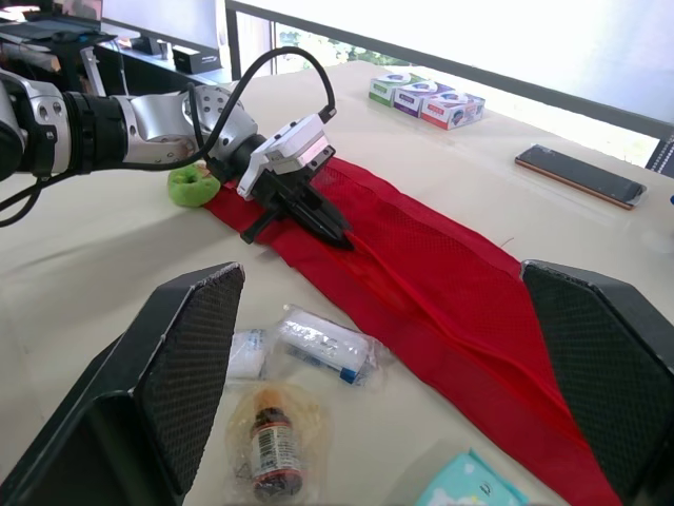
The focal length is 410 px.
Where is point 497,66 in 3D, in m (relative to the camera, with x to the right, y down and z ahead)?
(0.329, -0.390, 0.845)

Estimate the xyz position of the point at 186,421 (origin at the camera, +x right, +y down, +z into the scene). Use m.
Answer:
(-0.026, 0.028, 0.069)

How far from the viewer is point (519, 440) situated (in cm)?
26.0

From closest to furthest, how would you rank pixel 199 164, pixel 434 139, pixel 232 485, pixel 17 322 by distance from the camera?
pixel 232 485, pixel 17 322, pixel 199 164, pixel 434 139

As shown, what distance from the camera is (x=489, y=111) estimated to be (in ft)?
2.302

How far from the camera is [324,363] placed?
0.967 feet

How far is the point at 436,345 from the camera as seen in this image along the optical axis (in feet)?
1.026

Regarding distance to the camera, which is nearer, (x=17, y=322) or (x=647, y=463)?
(x=647, y=463)

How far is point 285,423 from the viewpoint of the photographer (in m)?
0.248

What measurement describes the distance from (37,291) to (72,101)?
6.10 inches

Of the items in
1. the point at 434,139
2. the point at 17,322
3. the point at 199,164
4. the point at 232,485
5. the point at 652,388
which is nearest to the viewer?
the point at 652,388

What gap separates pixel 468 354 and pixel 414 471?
101mm

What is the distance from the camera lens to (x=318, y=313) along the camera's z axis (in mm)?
331

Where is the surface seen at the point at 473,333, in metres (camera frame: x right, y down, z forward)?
(0.104, 0.060, 0.318)

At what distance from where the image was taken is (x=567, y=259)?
0.396 metres

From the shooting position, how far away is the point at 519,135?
0.635 meters

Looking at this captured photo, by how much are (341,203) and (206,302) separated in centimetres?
37.5

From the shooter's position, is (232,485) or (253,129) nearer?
(232,485)

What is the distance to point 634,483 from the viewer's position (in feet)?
0.212

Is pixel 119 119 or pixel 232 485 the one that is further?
pixel 119 119

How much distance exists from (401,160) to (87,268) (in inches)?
15.04

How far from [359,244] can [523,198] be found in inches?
8.98

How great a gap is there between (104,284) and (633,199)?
582 millimetres
